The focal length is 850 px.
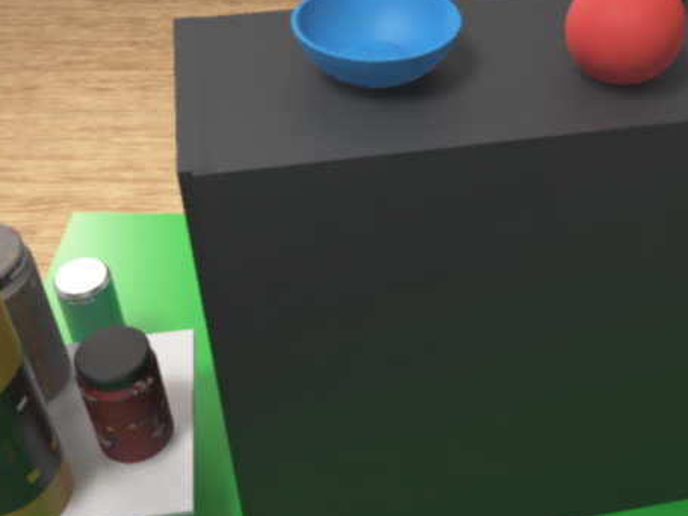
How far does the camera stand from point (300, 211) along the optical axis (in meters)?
0.462

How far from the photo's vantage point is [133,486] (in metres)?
0.685

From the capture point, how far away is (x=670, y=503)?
2.505ft

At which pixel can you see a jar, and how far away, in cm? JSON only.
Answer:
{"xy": [124, 394], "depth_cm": 63.9}

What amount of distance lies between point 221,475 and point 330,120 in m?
0.443

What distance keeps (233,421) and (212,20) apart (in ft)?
0.882

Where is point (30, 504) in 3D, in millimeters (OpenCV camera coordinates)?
(-228, 179, 633)

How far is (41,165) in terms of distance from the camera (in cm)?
252.6

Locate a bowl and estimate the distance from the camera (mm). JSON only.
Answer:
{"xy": [375, 31], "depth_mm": 526}

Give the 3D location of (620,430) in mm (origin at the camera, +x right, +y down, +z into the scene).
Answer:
(219, 136, 667)

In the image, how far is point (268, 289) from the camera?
0.499 meters

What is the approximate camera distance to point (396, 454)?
637 millimetres

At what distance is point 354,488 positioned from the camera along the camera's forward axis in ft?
2.160

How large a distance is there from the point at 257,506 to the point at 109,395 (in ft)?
0.456

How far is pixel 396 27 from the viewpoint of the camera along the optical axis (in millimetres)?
524
